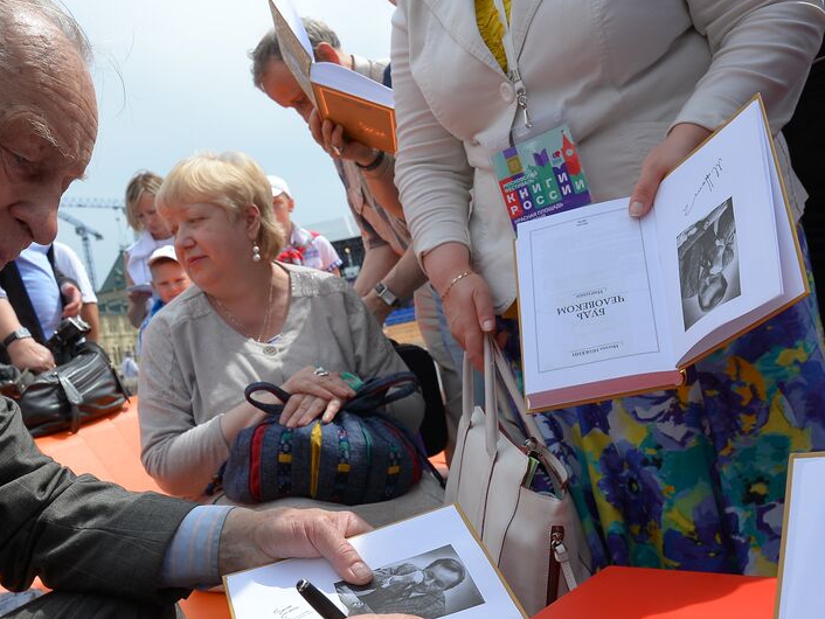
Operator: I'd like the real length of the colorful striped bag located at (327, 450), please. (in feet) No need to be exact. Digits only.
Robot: 1
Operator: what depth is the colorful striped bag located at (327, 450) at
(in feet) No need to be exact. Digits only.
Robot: 5
